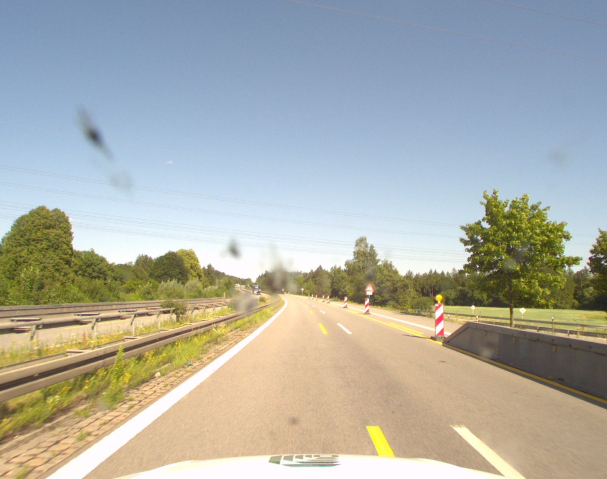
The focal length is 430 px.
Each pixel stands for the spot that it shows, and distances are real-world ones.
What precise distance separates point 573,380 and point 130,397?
22.6 feet

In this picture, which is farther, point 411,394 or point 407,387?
point 407,387

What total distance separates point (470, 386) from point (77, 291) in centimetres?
3504

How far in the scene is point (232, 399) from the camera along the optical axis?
5901 millimetres

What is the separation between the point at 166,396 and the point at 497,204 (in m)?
23.2

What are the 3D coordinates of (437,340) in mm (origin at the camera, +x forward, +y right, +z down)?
(13125, 4178, 3121)

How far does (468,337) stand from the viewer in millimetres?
11352

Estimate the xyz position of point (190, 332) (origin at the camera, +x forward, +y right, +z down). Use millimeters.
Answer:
(10933, -2963, 2405)

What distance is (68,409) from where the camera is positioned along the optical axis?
5.25 meters

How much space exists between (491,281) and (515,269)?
1.43m

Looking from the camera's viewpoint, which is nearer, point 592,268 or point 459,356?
point 459,356

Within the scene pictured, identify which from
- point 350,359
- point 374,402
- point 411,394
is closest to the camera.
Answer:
point 374,402

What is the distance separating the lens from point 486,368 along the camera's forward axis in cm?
803

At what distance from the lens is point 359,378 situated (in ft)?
23.9

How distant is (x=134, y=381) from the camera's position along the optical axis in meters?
6.92

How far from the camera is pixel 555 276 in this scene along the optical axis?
77.3ft

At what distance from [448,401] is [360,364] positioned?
3.04m

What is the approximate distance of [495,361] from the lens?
8.91 meters

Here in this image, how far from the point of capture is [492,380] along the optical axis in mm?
6918

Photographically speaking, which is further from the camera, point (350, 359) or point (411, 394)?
point (350, 359)

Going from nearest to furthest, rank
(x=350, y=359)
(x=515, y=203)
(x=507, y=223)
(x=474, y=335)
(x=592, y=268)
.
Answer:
(x=350, y=359) < (x=474, y=335) < (x=592, y=268) < (x=507, y=223) < (x=515, y=203)

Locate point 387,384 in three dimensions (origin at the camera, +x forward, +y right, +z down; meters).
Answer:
(6.74, 1.36, 2.33)

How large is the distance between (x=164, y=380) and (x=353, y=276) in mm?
70948
